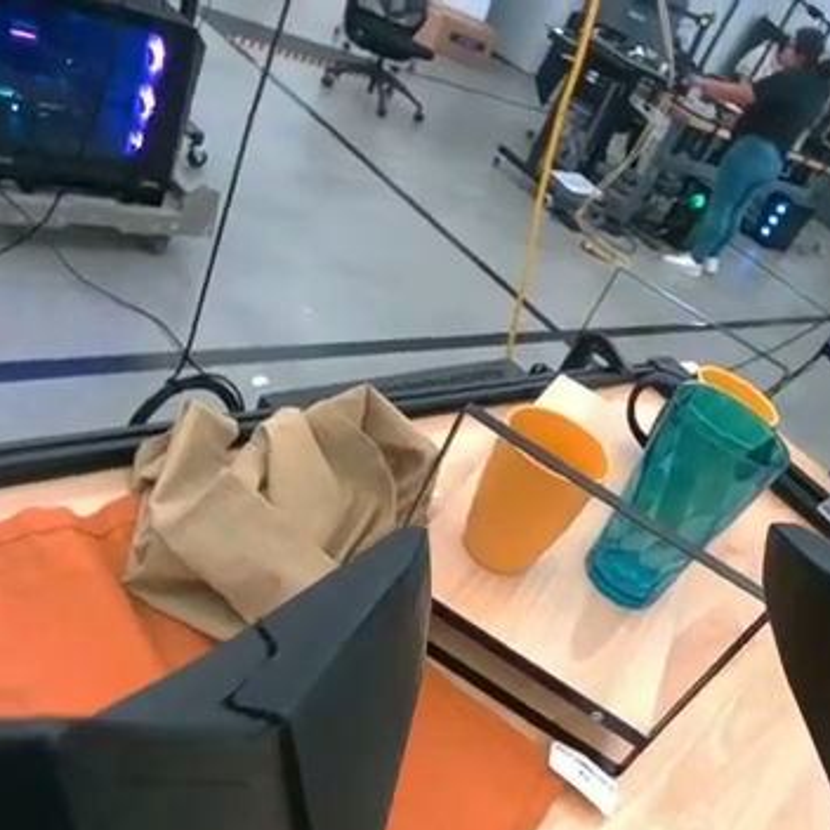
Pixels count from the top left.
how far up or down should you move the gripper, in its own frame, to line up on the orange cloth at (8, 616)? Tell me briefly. Move 6.8 inches down.
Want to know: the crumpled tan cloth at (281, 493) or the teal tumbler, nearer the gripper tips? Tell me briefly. Should be the crumpled tan cloth.
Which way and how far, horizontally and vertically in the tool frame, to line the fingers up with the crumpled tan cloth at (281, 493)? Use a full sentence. It's 6.3 inches left and 5.3 inches down in the gripper's frame.
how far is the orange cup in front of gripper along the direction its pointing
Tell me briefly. 14.0 inches from the fingertips.
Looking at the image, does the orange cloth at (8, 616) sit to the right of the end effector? no
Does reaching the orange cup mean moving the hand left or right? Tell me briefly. left
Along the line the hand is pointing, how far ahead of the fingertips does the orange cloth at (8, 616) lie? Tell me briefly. I'd say 9.5 inches.
